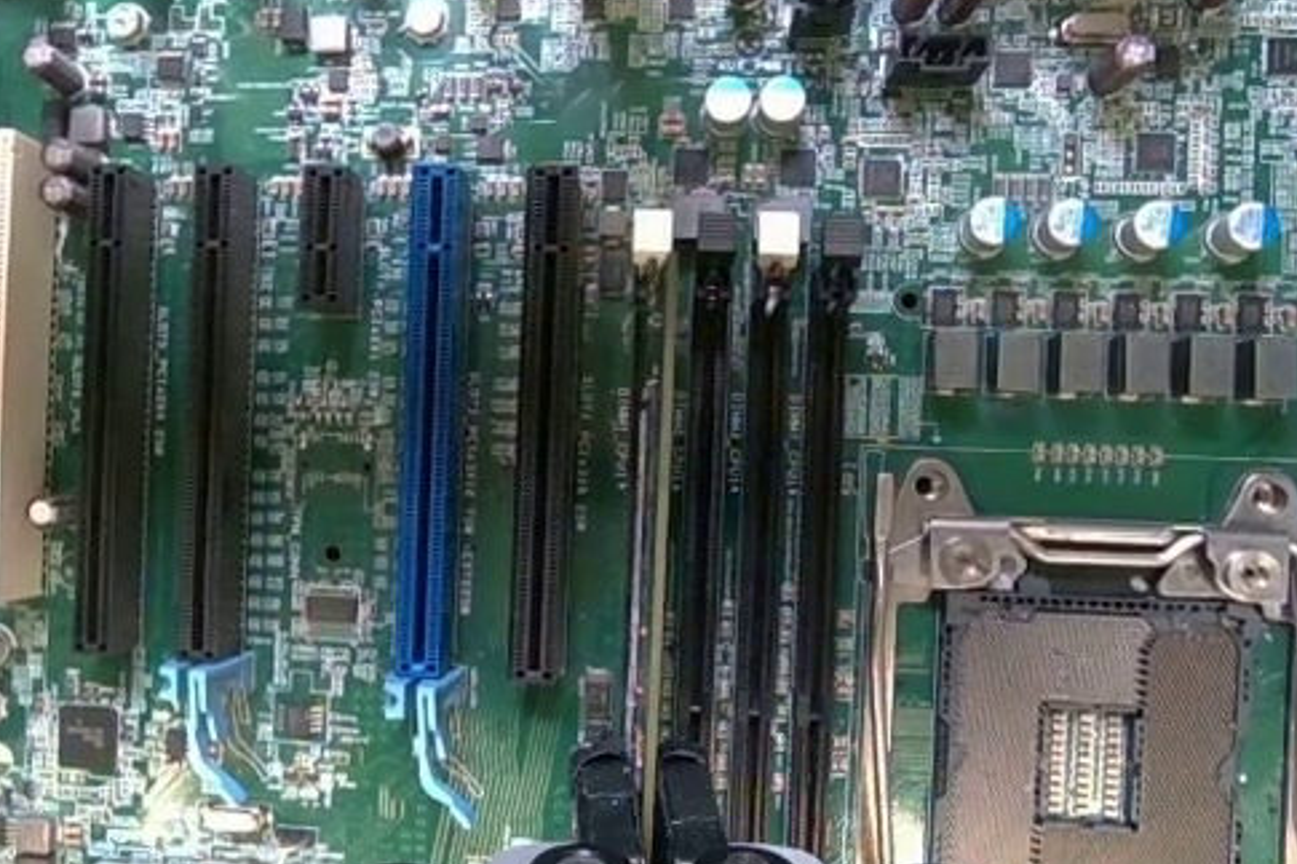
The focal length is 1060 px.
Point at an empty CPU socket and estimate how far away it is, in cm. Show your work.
Location: (1095, 739)
Edges: (939, 747), (1230, 768)
Span in pixels = sqrt((1230 - 939)^2 + (768 - 747)^2) = 292 px
True span ≈ 4.8 cm
Distance = focal length * true span / span in pixels = 1060 * 4.8 / 292 = 17.4 cm
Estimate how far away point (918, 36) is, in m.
0.17
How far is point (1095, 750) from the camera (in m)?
0.18
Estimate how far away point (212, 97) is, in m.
0.20
